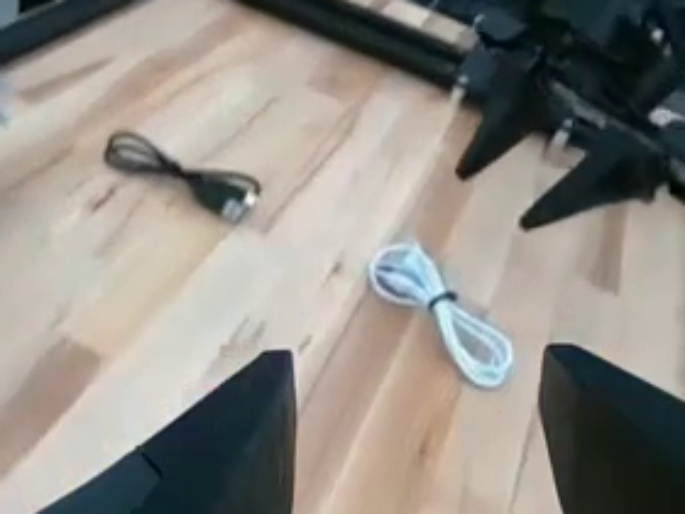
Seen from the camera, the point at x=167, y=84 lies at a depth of 25.1 inches.
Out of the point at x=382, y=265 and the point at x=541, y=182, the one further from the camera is the point at x=541, y=182.
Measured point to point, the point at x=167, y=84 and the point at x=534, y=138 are 13.5 inches apart.
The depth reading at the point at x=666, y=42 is 17.1 inches.
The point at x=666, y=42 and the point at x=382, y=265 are 8.6 inches apart.
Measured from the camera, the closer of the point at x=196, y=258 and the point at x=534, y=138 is the point at x=196, y=258.
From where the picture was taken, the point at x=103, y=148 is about 21.7 inches away.
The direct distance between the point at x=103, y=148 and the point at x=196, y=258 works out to 4.8 inches.
